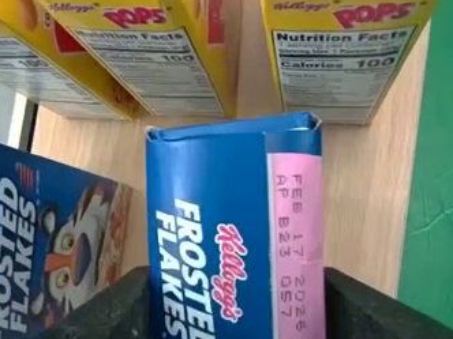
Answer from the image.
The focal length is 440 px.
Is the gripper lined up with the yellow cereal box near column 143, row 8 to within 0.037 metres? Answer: Nope.
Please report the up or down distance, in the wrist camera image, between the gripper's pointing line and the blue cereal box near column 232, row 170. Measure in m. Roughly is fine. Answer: up: 0.03
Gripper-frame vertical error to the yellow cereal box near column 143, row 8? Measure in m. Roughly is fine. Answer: up: 0.07
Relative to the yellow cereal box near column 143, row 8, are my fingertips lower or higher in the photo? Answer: Lower.
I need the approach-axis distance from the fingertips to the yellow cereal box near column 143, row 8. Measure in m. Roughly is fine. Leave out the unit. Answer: 0.03
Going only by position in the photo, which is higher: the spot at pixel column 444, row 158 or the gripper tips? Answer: The spot at pixel column 444, row 158.
